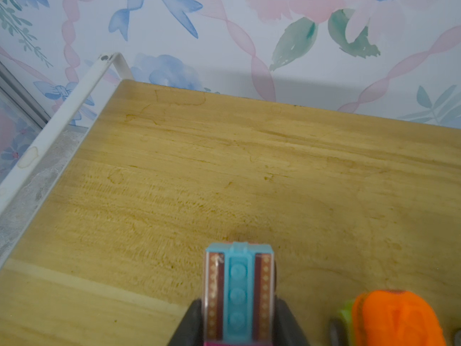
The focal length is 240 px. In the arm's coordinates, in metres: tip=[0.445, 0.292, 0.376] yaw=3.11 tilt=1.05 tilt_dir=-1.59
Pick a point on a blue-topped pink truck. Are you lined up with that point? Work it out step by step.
Blue-topped pink truck: pixel (239, 280)
Where the gripper would land if lowered straight down: (234, 312)
Gap right in the image ≈ 0.003 m
Gap up in the image ≈ 0.007 m
Image right, in the arm's axes = (cos(yaw), sin(yaw)) = (cos(3.11), sin(3.11)) = (-1.000, 0.032)
Image up, in the arm's axes = (-sin(yaw), cos(yaw)) = (-0.032, -1.000)
Move = gap right × image right + gap up × image up = 0.003 × (-1.000, 0.032) + 0.007 × (-0.032, -1.000) = (-0.003, -0.007) m
New position = tip + move = (0.445, 0.292) + (-0.003, -0.007) = (0.442, 0.285) m
Distance to move = √((-0.003)² + (-0.007)²) = 0.008 m
Lined up (within 0.02 m)? 0.008 < 0.02, so yes
